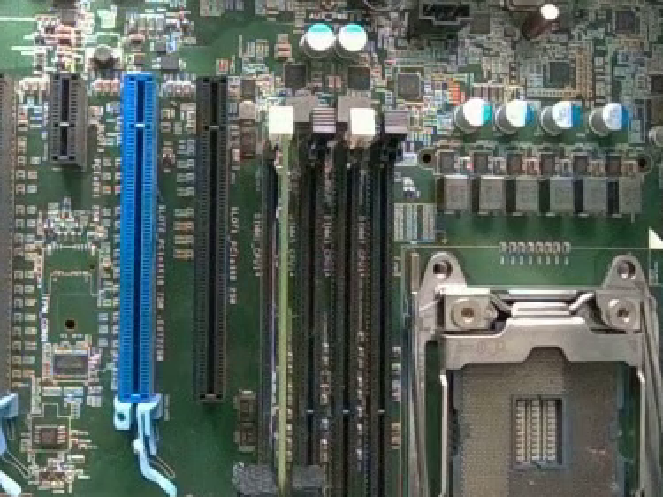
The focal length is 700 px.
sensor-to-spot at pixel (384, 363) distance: 204 mm
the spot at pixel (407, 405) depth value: 206 mm
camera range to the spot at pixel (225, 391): 194 mm
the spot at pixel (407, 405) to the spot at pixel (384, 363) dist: 14 mm
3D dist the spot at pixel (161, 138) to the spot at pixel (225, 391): 74 mm
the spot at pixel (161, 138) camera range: 196 mm
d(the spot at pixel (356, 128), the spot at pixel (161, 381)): 89 mm
